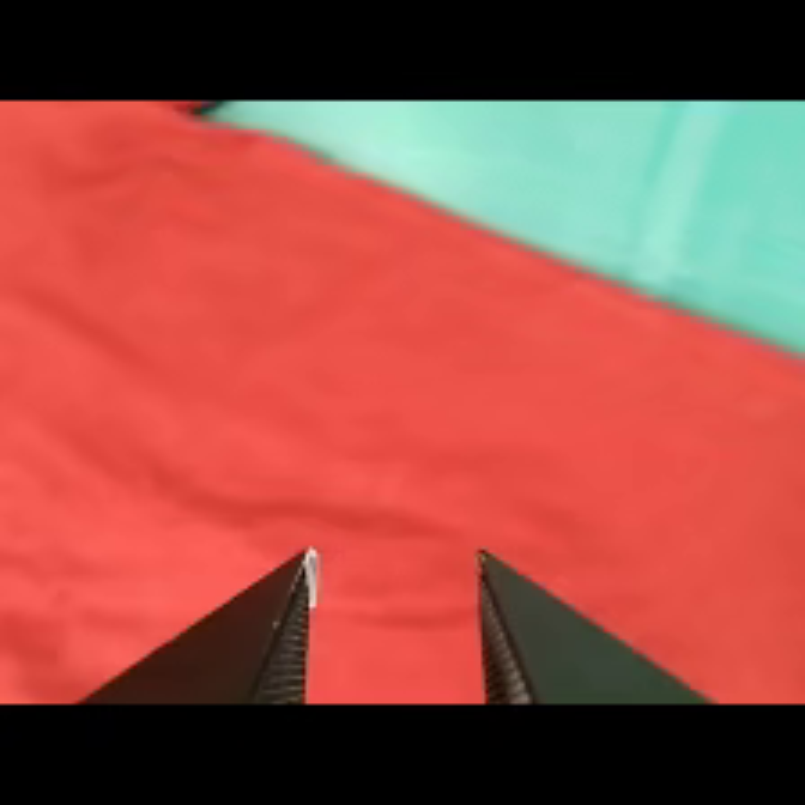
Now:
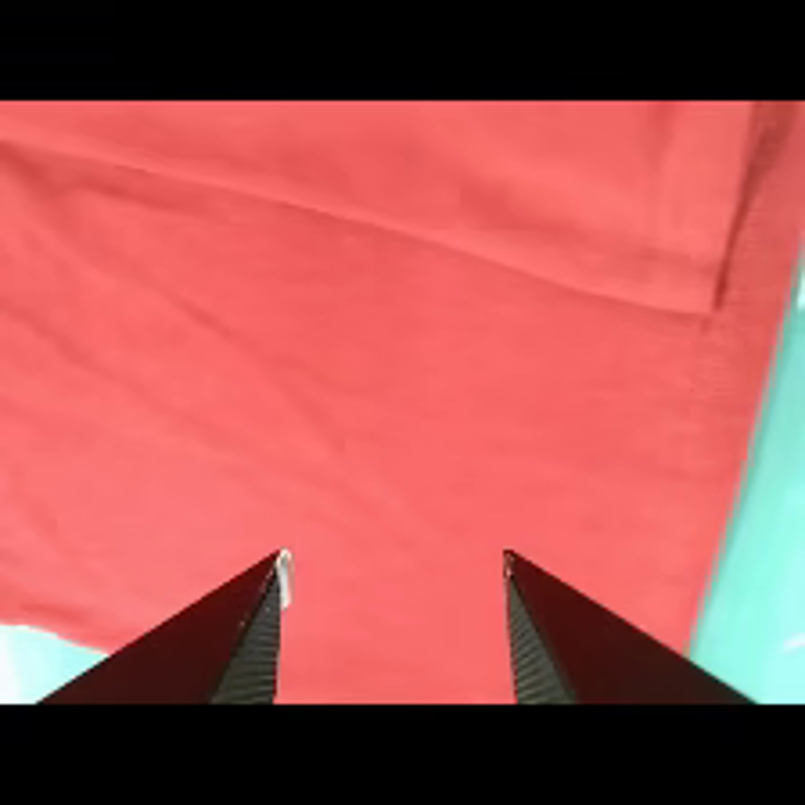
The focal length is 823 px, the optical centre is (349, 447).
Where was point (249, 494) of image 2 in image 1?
out of view
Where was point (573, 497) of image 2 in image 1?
out of view
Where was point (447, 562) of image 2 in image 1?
out of view
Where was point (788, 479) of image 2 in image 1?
out of view
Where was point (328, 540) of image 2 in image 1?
out of view
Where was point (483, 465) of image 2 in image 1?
out of view
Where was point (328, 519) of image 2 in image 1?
out of view
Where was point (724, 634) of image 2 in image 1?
out of view
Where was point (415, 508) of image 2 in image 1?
out of view
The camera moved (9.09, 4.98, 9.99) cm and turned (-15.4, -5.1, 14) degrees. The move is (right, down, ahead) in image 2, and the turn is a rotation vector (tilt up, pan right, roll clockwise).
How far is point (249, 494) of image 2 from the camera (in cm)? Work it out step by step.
Match in image 1: out of view, so can't triangulate
Depth ≈ 33.9 cm
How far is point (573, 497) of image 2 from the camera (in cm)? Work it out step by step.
Match in image 1: out of view, so can't triangulate
Depth ≈ 29.3 cm
